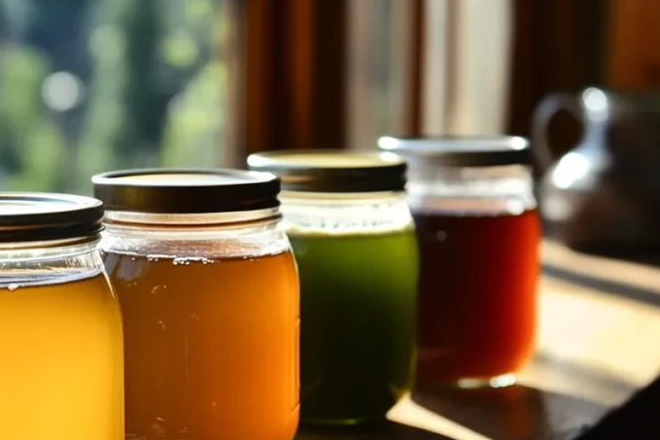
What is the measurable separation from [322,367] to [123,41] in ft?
6.16

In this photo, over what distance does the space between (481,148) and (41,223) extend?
0.49m

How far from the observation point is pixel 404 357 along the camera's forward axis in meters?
0.90

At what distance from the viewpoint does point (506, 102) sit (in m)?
2.05

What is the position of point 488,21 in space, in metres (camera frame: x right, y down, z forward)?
(0.24, -0.30, 2.06)

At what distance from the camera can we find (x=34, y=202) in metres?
0.68

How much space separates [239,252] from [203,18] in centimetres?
91

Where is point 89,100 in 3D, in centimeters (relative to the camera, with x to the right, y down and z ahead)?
(-46, -23, 254)

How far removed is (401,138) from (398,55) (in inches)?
30.4

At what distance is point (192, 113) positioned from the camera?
1686 millimetres

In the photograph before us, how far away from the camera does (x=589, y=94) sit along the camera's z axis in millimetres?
1788

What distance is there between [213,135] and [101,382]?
93 cm

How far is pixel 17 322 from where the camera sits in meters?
0.61

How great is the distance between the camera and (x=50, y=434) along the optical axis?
62 cm

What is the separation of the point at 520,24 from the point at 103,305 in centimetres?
152

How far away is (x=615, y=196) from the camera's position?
173cm

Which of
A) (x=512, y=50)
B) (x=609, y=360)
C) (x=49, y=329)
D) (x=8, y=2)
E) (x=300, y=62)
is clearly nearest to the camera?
(x=49, y=329)

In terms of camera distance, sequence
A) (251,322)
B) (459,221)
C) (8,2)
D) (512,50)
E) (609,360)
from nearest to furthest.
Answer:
(251,322) < (459,221) < (609,360) < (512,50) < (8,2)

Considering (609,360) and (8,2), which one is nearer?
(609,360)

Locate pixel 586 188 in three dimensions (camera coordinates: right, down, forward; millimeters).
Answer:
(331, -41, 1735)

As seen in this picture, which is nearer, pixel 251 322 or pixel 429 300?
pixel 251 322

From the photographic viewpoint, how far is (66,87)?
2.46 metres

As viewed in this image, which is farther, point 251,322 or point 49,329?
point 251,322
